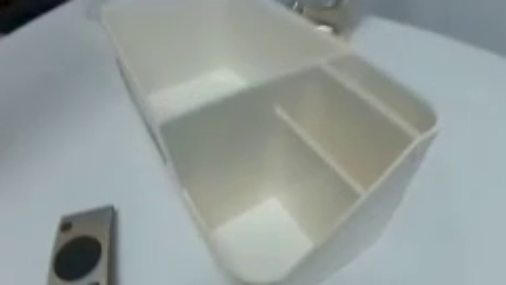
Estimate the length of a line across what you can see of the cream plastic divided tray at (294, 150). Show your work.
Real span ≈ 12.2 cm
Edge pixels: (170, 167), (374, 65)
Span in pixels = √((374 - 170)² + (167 - 65)²) = 228 px
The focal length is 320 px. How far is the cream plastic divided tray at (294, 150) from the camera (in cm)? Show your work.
Distance from the camera = focal length · real span / span in pixels = 320 · 12.2 / 228 = 17.1 cm
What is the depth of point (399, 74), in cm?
34.4
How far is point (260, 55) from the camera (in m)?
0.28
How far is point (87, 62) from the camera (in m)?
0.38
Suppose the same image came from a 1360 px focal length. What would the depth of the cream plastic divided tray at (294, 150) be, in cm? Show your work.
Distance from the camera = focal length · real span / span in pixels = 1360 · 12.2 / 228 = 72.8 cm
